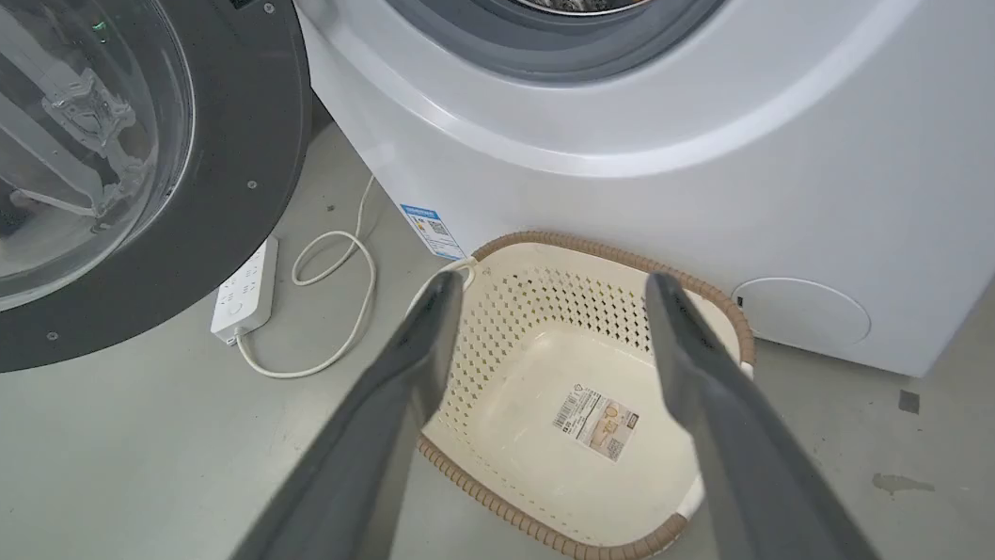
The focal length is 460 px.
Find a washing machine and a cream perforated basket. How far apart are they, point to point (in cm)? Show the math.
Washing machine: pixel (779, 104), depth ≈ 28.4 cm
Cream perforated basket: pixel (594, 487), depth ≈ 45.4 cm
Gap in the image plane ≈ 33.5 cm
Depth gap = 45.4 - 28.4 = 17.0 cm
Distance = √(gap in the image plane² + depth gap²) = √(33.5² + 17.0²) = 37.6 cm
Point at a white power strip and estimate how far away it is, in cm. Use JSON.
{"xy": [247, 289], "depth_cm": 81.5}
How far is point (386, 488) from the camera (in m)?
0.066
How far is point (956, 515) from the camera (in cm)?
36.1
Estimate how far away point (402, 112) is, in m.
0.459
